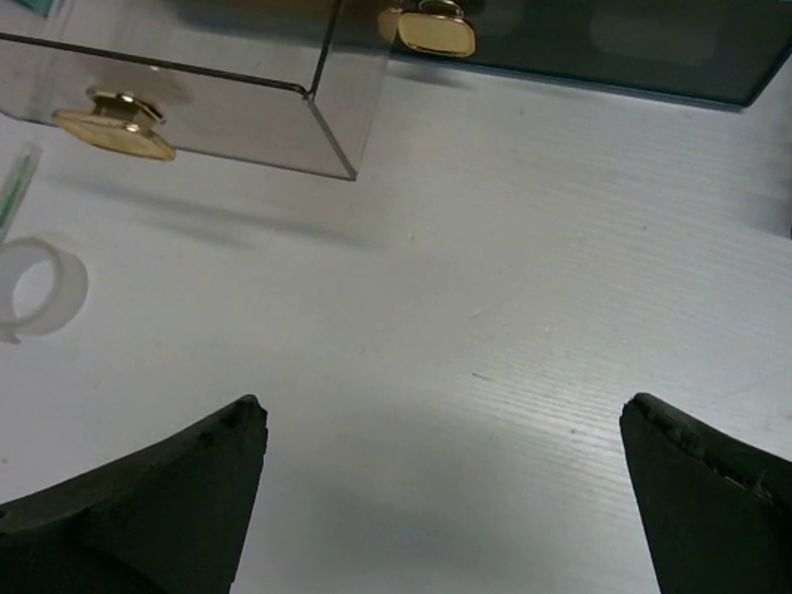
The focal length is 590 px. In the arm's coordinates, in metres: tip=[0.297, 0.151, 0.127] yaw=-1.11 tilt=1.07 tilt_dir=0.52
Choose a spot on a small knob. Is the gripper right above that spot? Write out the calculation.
Small knob: at (119, 125)
Spot straight below the gripper: (474, 430)
Gap right in the picture ≈ -0.109 m
Gap up in the picture ≈ 0.097 m
Picture right, in the arm's axes = (cos(yaw), sin(yaw)) = (cos(-1.11), sin(-1.11)) = (0.445, -0.896)
Picture up, in the arm's axes = (-sin(yaw), cos(yaw)) = (0.896, 0.445)
Move = gap right × picture right + gap up × picture up = -0.109 × (0.445, -0.896) + 0.097 × (0.896, 0.445) = (0.038, 0.141) m
Goal = tip + move = (0.297, 0.151) + (0.038, 0.141) = (0.335, 0.292) m
Length of the move = √(0.038² + 0.141²) = 0.146 m
Lined up (within 0.02 m)? 0.146 ≥ 0.02, so no
